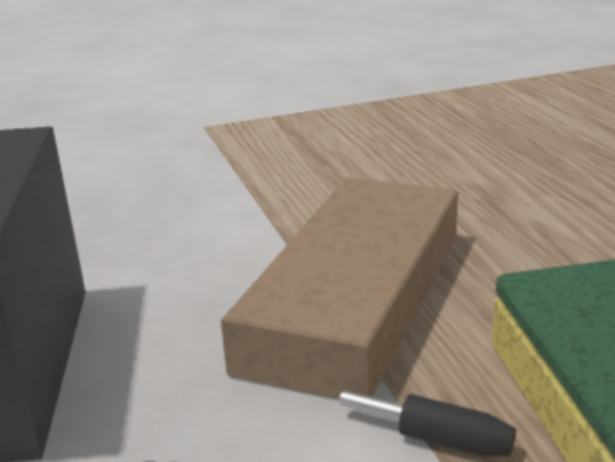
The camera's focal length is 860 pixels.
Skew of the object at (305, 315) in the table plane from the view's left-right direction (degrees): 68
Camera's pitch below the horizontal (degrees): 27
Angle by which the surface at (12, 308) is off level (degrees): 90
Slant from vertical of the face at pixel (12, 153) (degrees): 90
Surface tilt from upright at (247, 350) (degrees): 0
